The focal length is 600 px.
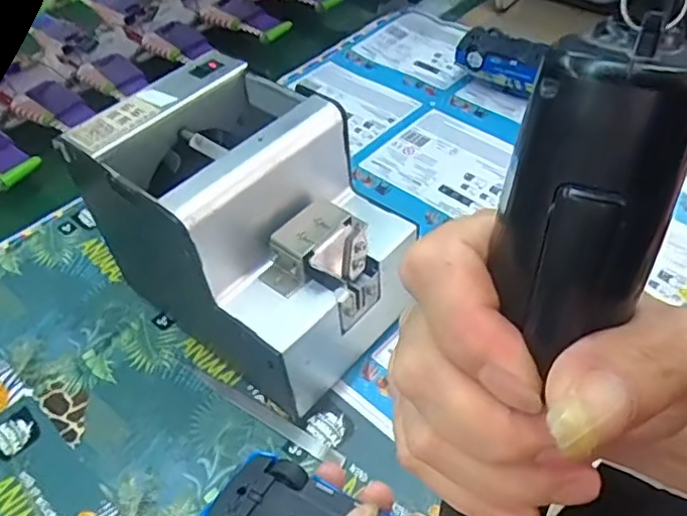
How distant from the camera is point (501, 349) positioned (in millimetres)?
148

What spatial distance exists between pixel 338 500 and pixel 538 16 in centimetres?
61.5

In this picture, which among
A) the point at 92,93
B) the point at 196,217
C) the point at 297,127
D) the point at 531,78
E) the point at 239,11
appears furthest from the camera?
the point at 239,11

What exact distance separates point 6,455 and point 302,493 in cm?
21.0

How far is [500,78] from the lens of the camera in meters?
0.588

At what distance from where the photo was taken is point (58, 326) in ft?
1.465

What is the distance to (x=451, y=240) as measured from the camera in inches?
6.23

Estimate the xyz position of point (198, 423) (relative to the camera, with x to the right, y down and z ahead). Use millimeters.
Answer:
(-92, 106, 384)

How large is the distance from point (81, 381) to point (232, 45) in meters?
0.519

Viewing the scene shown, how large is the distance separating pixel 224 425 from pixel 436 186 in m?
0.265

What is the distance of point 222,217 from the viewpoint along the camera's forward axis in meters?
0.362

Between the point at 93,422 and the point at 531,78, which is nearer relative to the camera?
the point at 93,422

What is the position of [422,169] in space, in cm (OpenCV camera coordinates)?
(7.0, -7.8, 53.4)

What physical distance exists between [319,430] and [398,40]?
49.0cm

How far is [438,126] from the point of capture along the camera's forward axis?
1.872ft

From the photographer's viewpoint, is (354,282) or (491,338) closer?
(491,338)

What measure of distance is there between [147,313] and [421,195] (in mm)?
241

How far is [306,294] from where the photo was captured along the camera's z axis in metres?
0.355

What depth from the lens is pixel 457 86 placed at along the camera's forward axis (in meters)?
0.612

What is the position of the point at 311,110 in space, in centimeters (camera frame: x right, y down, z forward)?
(-1.9, -8.7, 35.3)

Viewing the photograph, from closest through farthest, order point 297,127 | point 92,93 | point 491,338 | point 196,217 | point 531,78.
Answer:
point 491,338, point 196,217, point 297,127, point 531,78, point 92,93

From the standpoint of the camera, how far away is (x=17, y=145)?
1.870ft

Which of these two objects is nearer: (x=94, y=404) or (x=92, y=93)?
(x=94, y=404)
